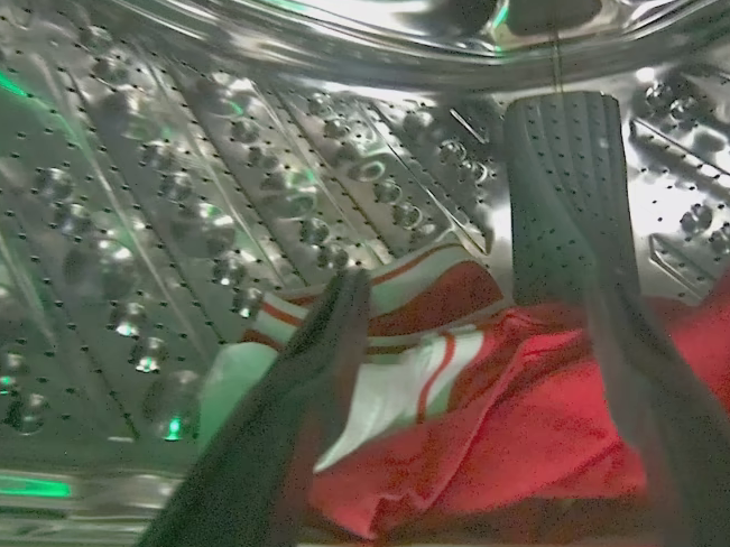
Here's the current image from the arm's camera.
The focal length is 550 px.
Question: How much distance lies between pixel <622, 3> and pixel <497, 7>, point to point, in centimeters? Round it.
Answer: 7 cm.

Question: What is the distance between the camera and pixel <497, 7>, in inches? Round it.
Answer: 12 in.

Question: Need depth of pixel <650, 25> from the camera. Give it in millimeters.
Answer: 282 mm.

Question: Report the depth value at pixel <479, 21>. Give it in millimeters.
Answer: 314 mm.

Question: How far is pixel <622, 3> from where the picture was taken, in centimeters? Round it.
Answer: 28 cm.

